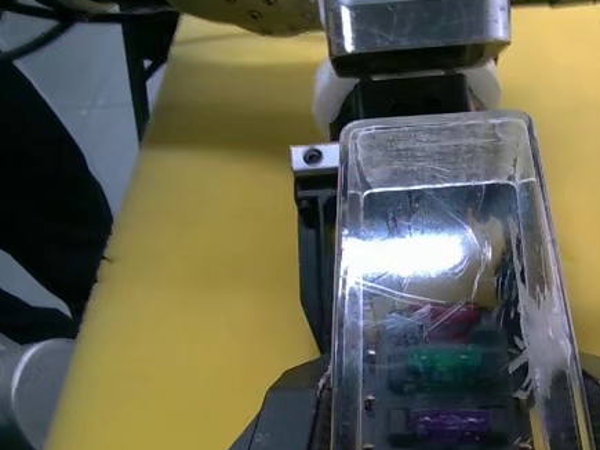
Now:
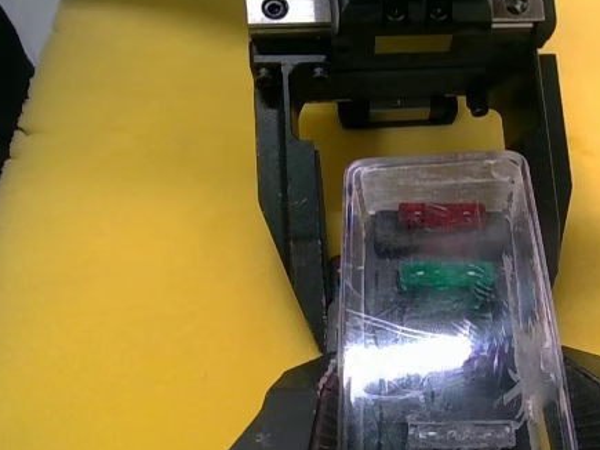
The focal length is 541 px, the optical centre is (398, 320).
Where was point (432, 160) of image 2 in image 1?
moved
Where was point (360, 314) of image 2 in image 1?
moved
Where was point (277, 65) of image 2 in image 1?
[315, 197]
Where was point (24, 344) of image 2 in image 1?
[107, 432]
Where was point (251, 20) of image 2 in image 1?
[295, 166]
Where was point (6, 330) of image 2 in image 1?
[93, 421]
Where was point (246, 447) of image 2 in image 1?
on the gripper
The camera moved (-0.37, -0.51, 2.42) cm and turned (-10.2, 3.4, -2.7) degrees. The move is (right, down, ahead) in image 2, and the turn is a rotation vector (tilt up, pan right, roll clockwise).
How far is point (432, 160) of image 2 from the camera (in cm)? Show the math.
Match in image 1: it moved, so can't triangulate
Depth by eye: about 10.6 cm
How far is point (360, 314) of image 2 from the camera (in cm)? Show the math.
Match in image 1: it moved, so can't triangulate
Depth by eye: about 9.8 cm
